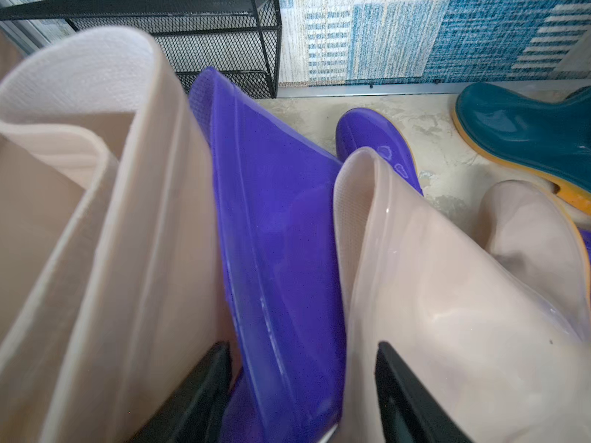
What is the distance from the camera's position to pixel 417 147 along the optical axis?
1.198ft

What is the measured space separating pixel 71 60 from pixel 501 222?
34.2 centimetres

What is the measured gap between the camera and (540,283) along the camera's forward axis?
211 millimetres

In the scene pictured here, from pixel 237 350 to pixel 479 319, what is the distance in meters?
0.150

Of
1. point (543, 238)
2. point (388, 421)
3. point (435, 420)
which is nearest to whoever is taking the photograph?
point (435, 420)

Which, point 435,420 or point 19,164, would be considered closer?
point 435,420

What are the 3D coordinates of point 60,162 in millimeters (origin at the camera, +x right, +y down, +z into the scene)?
(-84, -20, 92)

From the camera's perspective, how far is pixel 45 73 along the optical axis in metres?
0.085

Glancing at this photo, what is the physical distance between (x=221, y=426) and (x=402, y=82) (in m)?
0.503

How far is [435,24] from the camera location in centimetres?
34.5

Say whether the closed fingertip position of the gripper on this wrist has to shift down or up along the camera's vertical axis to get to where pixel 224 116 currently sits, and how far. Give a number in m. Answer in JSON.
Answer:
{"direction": "up", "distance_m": 0.092}

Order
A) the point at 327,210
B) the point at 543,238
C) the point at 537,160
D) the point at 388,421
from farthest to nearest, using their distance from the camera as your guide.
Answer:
the point at 537,160
the point at 543,238
the point at 327,210
the point at 388,421

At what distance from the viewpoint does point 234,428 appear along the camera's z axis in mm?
85

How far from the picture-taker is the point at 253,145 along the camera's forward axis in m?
0.124

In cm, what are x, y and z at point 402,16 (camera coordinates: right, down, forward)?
(15.3, -27.4, 34.0)

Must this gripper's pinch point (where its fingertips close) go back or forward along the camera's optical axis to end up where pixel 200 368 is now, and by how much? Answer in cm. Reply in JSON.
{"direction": "back", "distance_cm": 2.1}

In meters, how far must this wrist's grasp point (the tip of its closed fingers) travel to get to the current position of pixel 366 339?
0.037

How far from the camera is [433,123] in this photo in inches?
14.77

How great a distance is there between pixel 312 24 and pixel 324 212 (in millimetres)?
338

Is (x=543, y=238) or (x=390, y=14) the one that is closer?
(x=543, y=238)

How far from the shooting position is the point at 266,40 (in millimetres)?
368

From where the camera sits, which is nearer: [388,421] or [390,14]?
[388,421]

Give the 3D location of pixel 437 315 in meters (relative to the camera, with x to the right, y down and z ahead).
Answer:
(0.088, 0.054, 0.152)

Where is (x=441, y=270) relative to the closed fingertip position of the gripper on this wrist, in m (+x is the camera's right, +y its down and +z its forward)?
(0.089, -0.019, 0.058)

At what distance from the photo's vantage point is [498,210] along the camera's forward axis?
26.3 cm

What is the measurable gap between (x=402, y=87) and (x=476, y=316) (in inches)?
15.29

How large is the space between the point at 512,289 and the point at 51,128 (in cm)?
24.2
